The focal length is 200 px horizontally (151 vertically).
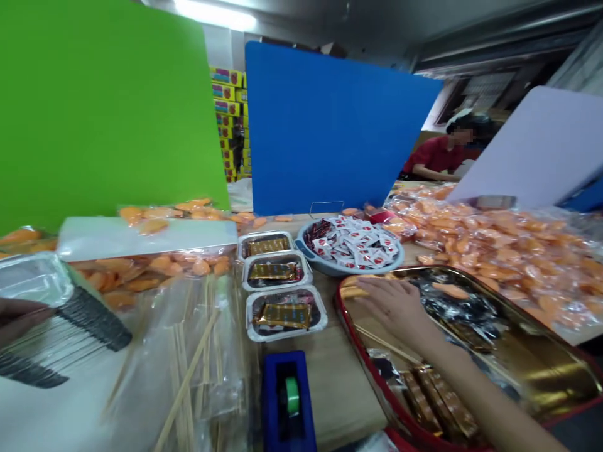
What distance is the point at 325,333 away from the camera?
1.288 ft

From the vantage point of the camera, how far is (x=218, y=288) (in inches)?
16.09

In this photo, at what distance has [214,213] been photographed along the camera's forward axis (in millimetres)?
609

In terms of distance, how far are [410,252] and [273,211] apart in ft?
1.784

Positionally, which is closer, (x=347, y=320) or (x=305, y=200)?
(x=347, y=320)

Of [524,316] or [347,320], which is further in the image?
[524,316]

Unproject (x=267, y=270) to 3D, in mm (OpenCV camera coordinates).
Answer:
(-71, 121, 410)

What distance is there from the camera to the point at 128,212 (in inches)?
18.93

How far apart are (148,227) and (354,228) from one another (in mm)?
522

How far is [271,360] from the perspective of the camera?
284mm

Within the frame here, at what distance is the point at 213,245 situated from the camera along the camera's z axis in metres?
0.488

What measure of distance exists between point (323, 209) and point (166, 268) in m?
0.619

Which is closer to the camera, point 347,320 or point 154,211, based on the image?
point 347,320

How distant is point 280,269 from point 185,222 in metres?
0.308

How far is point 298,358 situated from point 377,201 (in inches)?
32.76

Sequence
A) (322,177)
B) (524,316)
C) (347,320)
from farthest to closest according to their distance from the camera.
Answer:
(322,177) > (524,316) > (347,320)

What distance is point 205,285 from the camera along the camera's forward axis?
410 millimetres

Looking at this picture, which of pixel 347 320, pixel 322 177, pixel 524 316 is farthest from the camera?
pixel 322 177

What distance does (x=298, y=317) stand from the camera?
1.101 ft

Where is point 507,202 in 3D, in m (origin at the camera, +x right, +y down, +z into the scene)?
(0.780, -0.116, 0.746)

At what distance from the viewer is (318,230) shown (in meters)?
0.593

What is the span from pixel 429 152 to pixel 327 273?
173.4 cm

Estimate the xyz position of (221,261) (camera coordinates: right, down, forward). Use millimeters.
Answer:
(-208, 121, 510)
